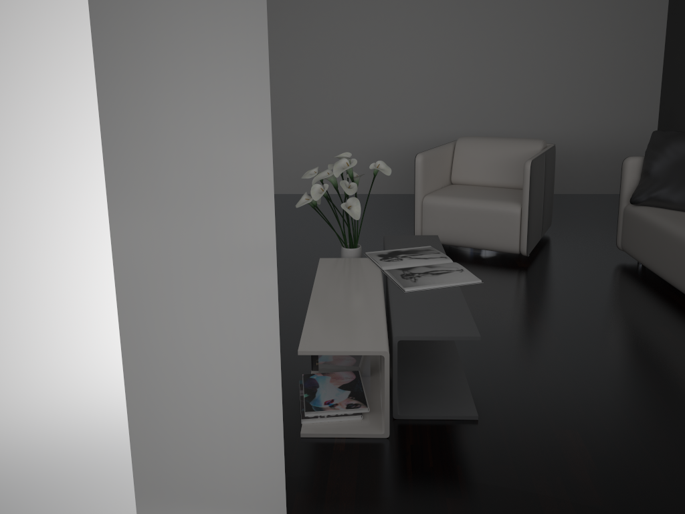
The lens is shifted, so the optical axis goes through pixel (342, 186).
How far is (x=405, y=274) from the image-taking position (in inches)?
102

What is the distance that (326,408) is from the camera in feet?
6.76

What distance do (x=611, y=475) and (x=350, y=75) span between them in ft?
14.5

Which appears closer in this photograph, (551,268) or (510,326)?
(510,326)

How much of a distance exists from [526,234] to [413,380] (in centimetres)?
165

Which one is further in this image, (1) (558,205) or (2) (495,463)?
(1) (558,205)

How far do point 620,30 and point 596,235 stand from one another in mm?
2208

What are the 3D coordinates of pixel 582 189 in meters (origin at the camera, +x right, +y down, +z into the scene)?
(2.33, 0.03, 5.71)

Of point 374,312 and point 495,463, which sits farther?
point 374,312

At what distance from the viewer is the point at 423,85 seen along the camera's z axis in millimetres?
5636

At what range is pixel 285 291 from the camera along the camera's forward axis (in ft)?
10.8

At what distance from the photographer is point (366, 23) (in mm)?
5565

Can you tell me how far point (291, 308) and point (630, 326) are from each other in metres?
1.65

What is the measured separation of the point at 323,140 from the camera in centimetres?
581

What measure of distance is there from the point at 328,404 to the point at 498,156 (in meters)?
2.65

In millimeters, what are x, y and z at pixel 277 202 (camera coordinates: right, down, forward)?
(-610, 153, 5563)

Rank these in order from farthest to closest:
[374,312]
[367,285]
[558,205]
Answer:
[558,205], [367,285], [374,312]

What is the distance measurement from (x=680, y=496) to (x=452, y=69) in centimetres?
438

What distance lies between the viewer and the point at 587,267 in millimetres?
3620

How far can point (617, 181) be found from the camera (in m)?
5.67

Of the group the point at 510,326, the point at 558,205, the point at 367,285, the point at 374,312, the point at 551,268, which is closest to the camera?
the point at 374,312

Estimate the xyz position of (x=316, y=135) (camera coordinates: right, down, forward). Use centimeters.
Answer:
(-25, -50, 580)

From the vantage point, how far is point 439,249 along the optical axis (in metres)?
2.98
